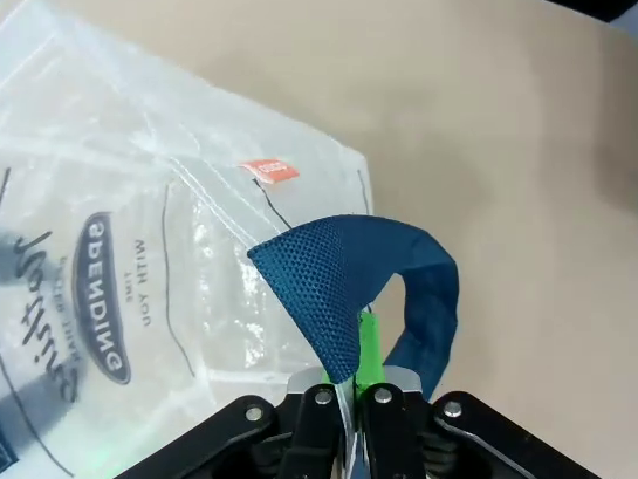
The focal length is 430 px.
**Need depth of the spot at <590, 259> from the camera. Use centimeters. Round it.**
35 cm

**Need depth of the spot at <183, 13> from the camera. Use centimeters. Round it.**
45 cm

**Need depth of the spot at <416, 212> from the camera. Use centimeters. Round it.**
40 cm

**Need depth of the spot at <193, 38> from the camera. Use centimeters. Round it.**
45 cm

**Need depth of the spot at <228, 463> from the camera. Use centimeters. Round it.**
9 cm

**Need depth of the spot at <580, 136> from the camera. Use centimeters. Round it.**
35 cm

